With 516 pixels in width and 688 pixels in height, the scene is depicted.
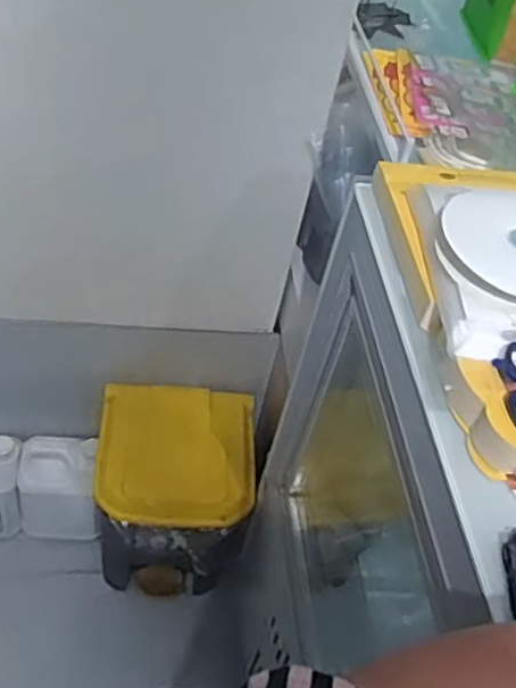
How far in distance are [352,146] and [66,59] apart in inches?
20.72

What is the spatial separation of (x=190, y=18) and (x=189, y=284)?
19.46 inches

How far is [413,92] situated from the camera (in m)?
0.950

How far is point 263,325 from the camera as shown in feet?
4.427

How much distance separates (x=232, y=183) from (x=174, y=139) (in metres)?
0.131

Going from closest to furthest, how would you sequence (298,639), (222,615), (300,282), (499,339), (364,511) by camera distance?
(499,339) < (298,639) < (364,511) < (300,282) < (222,615)

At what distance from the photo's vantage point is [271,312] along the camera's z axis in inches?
52.14

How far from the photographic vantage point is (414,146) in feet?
2.786

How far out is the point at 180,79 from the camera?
1169 mm

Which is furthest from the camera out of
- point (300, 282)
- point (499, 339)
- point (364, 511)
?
point (300, 282)

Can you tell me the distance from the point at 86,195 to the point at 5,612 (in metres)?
0.834

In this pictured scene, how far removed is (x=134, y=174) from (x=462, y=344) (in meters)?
0.869

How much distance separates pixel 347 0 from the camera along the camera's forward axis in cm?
97.3

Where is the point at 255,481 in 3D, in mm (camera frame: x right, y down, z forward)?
(-8, 231, 1298)

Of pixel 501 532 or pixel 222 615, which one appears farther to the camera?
pixel 222 615

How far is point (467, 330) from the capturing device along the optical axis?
1.915 ft

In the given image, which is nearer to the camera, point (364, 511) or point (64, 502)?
point (364, 511)

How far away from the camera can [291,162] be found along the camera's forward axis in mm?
1174

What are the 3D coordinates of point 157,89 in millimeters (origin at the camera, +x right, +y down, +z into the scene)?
(-175, -444, 1191)

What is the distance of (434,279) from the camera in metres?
0.634

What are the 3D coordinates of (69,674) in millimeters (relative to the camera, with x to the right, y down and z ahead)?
(-349, 595, 1394)

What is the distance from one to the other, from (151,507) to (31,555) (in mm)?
450

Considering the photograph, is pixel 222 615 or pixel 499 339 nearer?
pixel 499 339
